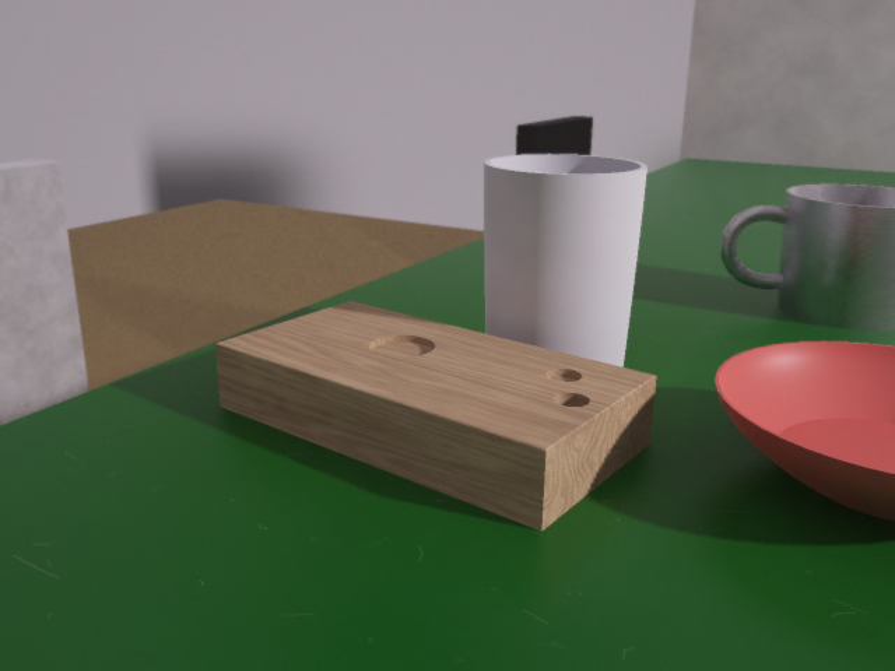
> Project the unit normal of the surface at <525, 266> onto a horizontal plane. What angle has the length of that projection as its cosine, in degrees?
2
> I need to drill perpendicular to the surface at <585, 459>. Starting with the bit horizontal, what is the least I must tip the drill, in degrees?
0
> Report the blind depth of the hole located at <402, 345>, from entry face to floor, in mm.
3
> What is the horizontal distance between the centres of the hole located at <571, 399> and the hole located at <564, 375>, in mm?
26
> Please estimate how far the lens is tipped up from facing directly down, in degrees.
71
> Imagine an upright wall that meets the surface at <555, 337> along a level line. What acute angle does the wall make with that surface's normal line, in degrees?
88
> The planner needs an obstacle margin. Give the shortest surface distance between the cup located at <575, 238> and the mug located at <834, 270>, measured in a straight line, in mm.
139
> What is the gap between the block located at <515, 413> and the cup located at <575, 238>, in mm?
8
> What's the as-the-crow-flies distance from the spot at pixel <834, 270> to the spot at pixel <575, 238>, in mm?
221
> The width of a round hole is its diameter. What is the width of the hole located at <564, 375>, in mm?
15
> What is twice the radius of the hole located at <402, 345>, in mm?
30
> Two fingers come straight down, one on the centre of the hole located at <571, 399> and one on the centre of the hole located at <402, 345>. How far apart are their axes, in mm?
92
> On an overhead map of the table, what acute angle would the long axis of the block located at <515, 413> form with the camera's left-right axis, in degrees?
37
